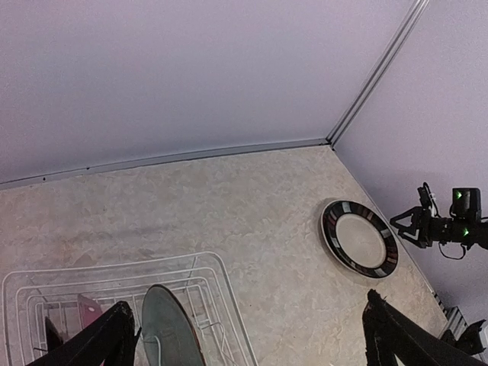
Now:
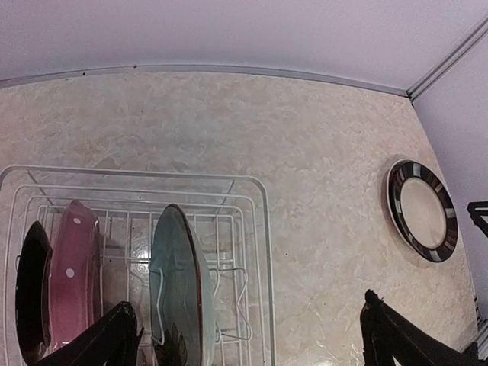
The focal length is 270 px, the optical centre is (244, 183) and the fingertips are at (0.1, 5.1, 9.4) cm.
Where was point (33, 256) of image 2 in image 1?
[55, 344]
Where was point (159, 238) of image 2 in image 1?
[148, 313]
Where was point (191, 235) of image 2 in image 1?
[179, 303]
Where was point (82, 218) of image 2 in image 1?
[93, 307]
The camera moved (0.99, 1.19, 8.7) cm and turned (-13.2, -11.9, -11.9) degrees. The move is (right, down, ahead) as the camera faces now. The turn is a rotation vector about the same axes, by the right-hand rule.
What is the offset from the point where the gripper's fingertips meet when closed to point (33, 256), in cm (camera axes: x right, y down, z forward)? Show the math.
Same point in image 1: (55, 344)
Lens distortion: too large to triangulate
Estimated depth ≈ 18.6 cm
Right of the camera ≈ -19.2 cm
Down from the camera ≈ 6.6 cm
From the fingertips = (right, down, depth) − fingertips = (-19.2, 6.6, 18.6) − (0.1, 5.1, 9.4) = (-19.3, 1.5, 9.2) cm
Between the fingers? no
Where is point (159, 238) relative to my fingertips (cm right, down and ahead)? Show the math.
Same point in image 1: (148, 313)
Lens distortion: too large to triangulate
Estimated depth ≈ 27.0 cm
Right of the camera ≈ -8.9 cm
Down from the camera ≈ 5.7 cm
From the fingertips = (right, down, depth) − fingertips = (-8.9, 5.7, 27.0) − (0.1, 5.1, 9.4) = (-9.0, 0.6, 17.6) cm
Between the fingers? no
